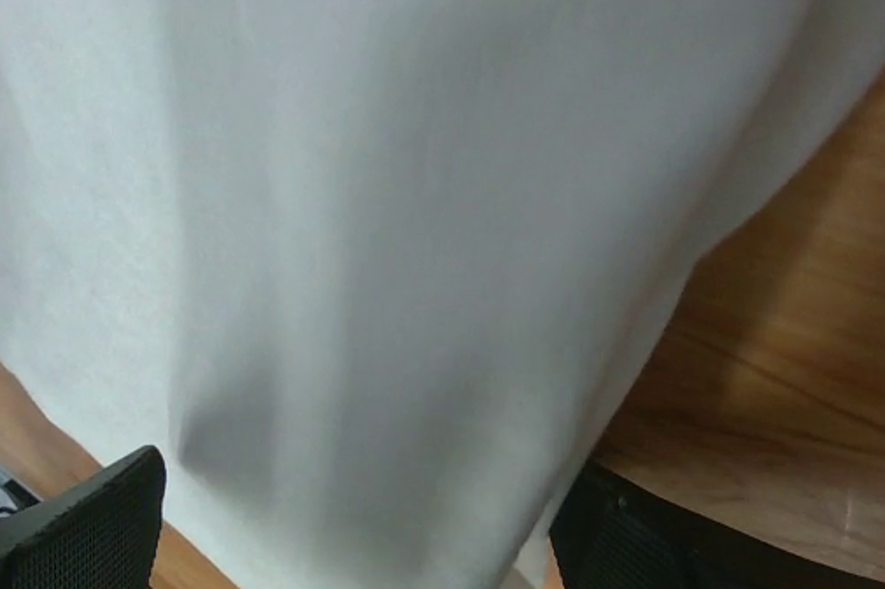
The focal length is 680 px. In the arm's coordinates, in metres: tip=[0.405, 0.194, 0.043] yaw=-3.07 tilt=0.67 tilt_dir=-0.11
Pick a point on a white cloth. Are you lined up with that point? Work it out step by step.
White cloth: pixel (346, 228)
Where the gripper would land, going straight down: (355, 463)
Offset right in the picture ≈ 0.004 m
Offset up in the picture ≈ 0.063 m
Picture right, in the arm's axes = (cos(yaw), sin(yaw)) = (cos(-3.07), sin(-3.07)) = (-0.997, -0.072)
Picture up, in the arm's axes = (-sin(yaw), cos(yaw)) = (0.072, -0.997)
Move = offset right × picture right + offset up × picture up = 0.004 × (-0.997, -0.072) + 0.063 × (0.072, -0.997) = (0.001, -0.063) m
New position = tip + move = (0.405, 0.194) + (0.001, -0.063) = (0.406, 0.131) m
Length of the move = √(0.001² + (-0.063)²) = 0.063 m
Lined up (within 0.02 m)? 0.063 ≥ 0.02, so no
